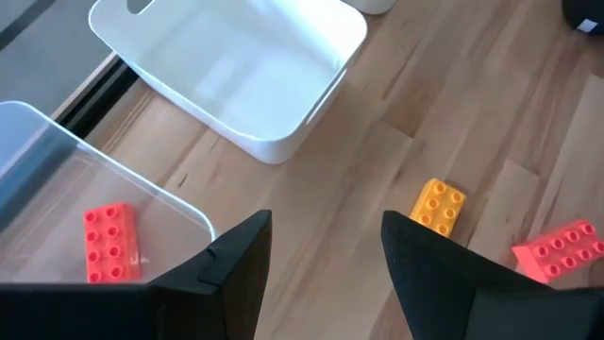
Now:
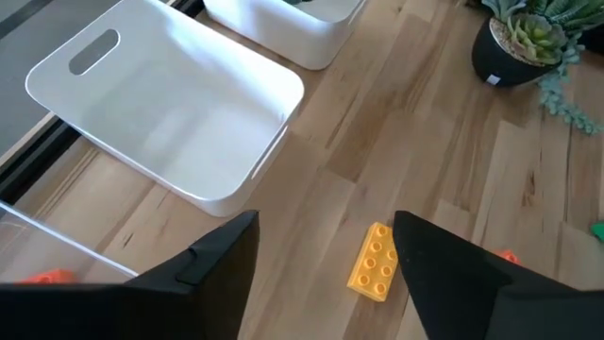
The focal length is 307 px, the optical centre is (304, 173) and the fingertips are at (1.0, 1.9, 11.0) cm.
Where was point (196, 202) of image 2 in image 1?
[247, 148]
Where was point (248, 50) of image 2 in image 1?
out of view
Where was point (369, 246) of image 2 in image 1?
[424, 203]
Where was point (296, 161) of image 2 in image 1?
[350, 113]
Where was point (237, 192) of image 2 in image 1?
[292, 135]
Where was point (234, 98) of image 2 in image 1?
[288, 44]
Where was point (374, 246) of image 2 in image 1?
[430, 203]
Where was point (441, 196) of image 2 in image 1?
[507, 157]
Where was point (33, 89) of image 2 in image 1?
[96, 24]
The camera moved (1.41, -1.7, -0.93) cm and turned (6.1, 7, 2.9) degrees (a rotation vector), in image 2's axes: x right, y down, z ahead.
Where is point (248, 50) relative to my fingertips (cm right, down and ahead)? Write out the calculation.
Match in image 1: out of view, so can't triangulate
Depth by eye ≈ 27.4 cm
Right of the camera = (x − centre x) × depth ÷ focal length = (248 − 304) × 27.4 ÷ 307 = -5.0 cm
Down from the camera = (y − centre y) × depth ÷ focal length = (50 − 173) × 27.4 ÷ 307 = -11.0 cm
From the fingertips = (right, down, depth) − fingertips = (-5.0, -11.0, 27.4) − (1.0, 1.9, 11.0) = (-6.0, -12.9, 16.4) cm
Would closing now pinch that exact spot? no
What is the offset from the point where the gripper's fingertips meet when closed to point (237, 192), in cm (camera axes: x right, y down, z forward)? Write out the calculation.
Match in image 1: (292, 135)
Lens distortion: small
Corrected for the turn = (292, 135) rotated by (-6.1, -7, -2.9) degrees = (253, 169)
Disparity in y = 169 − 192 = -23 px
Pixels from centre = 169 − 173 = -4 px
Depth = (focal length × move down − pixels from centre × move ahead) ÷ disparity = (307 × (-1.7) − (-4) × (-0.93)) ÷ (-23) = (-521.9 − 3.72) ÷ (-23) = -525.62 ÷ (-23) = 22.9 cm
Right of the camera = (x − centre x) × depth ÷ focal length = (237 − 304) × 22.9 ÷ 307 = -5.0 cm
Down from the camera = (y − centre y) × depth ÷ focal length = (192 − 173) × 22.9 ÷ 307 = 1.4 cm
From the fingertips = (right, down, depth) − fingertips = (-5.0, 1.4, 22.9) − (1.0, 1.9, 11.0) = (-6.0, -0.5, 11.9) cm
Would closing now pinch that exact spot? no
